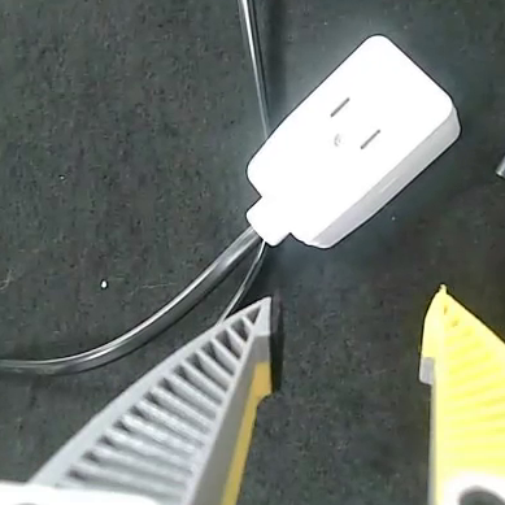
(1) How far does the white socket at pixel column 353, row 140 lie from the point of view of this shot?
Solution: about 5.6 inches
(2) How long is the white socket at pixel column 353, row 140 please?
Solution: about 2.2 inches
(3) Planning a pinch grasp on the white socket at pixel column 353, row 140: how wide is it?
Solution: about 1.3 inches
